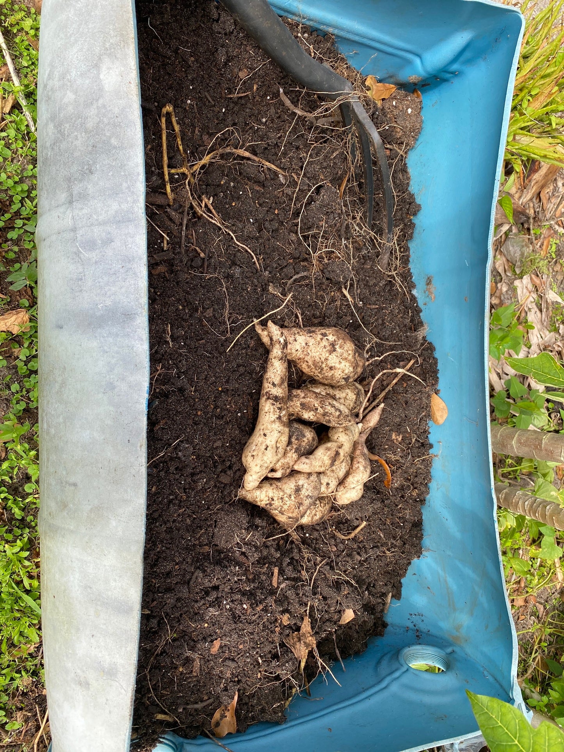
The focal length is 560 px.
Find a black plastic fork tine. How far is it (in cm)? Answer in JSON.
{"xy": [382, 162], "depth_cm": 74.3}
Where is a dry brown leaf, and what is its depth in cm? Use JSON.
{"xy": [225, 720], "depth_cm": 66.5}
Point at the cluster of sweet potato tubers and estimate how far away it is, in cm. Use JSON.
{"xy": [294, 443], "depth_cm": 71.0}
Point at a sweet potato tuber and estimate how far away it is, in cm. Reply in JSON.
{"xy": [269, 414], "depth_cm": 66.8}
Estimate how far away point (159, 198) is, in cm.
63.5
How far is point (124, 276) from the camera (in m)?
0.475
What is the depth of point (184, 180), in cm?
65.0
